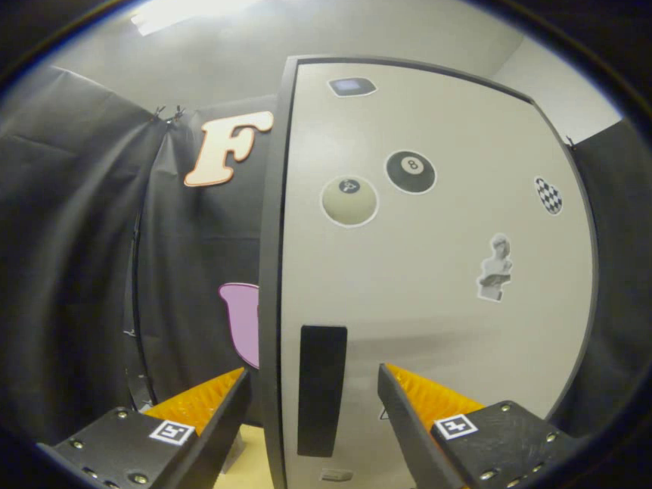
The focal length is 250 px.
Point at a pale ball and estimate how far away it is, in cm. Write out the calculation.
Location: (349, 201)
Opposite edges: (321, 203), (377, 199)
Size in pixels = √((377 - 321)² + (203 - 199)²) = 56 px
Physical size ≈ 4.4 cm
Distance from the camera = focal length · physical size / size in pixels = 250 · 4.4 / 56 = 19.6 cm
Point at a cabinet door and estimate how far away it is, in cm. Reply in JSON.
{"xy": [431, 293], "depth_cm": 17.7}
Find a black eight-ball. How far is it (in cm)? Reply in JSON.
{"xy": [410, 172], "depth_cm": 18.1}
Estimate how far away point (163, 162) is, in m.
0.711
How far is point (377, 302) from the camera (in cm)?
18.1
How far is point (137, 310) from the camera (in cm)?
70.2
